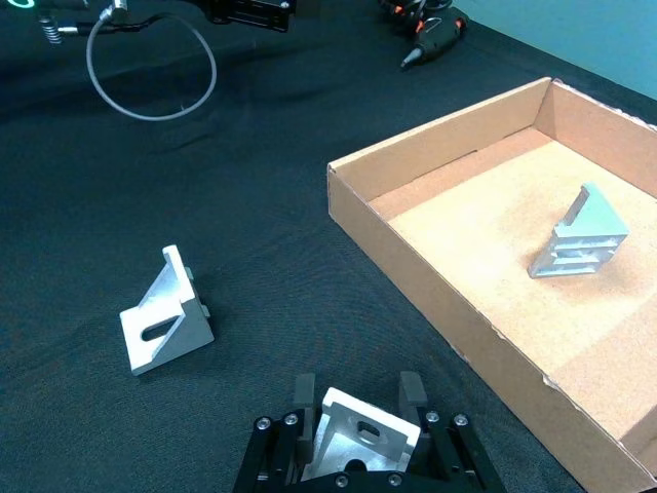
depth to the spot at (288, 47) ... 423 millimeters.
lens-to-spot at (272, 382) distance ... 191 millimeters.
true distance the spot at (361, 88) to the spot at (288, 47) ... 111 millimeters.
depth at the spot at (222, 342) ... 204 millimeters.
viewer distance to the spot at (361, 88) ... 369 millimeters.
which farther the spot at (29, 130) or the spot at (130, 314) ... The spot at (29, 130).
